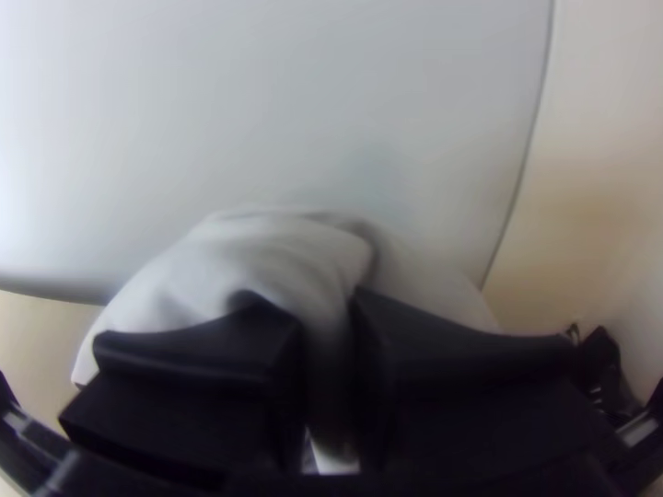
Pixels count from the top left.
(1) Pixel (492, 139) and pixel (568, 298): which is further from the camera?
Solution: Of pixel (492, 139) and pixel (568, 298), the one farther from the camera is pixel (568, 298).
(2) nearer the camera? pixel (300, 121) or pixel (509, 203)
Solution: Of pixel (509, 203) and pixel (300, 121), the one nearer the lens is pixel (300, 121).
(3) What's the distance to pixel (330, 100) from the camera position?
Solution: The scene depth at pixel (330, 100) is 14.4 inches.
(4) how far away is pixel (191, 54) from the camera in this shot
Solution: The distance between the lens and pixel (191, 54) is 11.9 inches.
(5) Depth of pixel (87, 69) from the viewer?
Solution: From where the picture was taken, pixel (87, 69) is about 11.0 inches away.
(6) Between pixel (191, 54) and pixel (300, 121), how far is it?
Solution: The straight-line distance between pixel (300, 121) and pixel (191, 54) is 6.7 inches.
